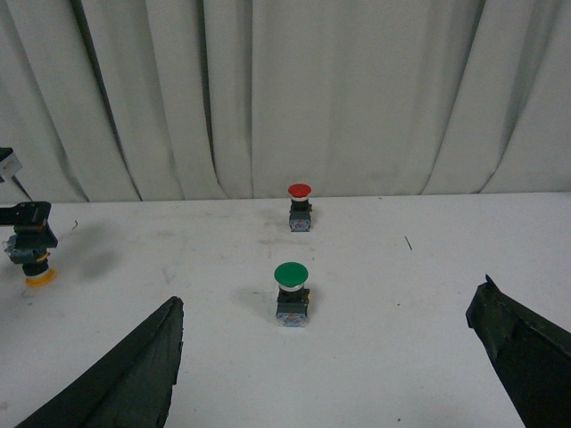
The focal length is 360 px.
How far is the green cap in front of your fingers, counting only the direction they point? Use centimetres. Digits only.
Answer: 23.6
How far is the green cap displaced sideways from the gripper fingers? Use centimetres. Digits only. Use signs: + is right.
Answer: -0.4
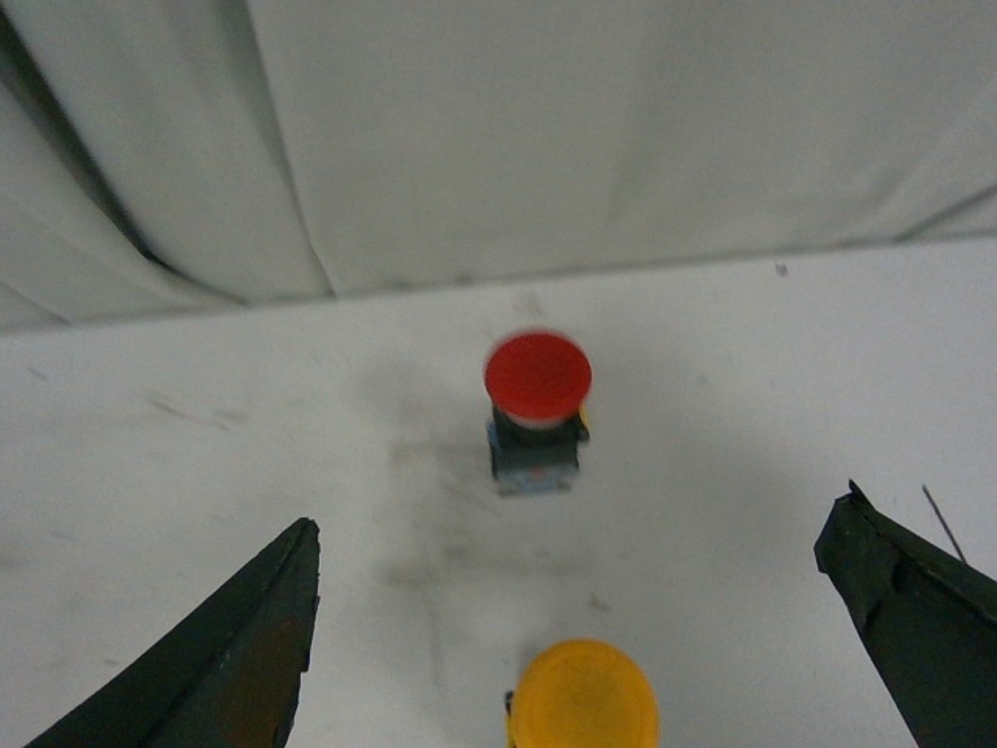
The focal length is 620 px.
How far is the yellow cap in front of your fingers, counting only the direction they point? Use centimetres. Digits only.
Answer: 2.4
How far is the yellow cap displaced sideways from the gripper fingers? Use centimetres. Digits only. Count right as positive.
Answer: 1.4
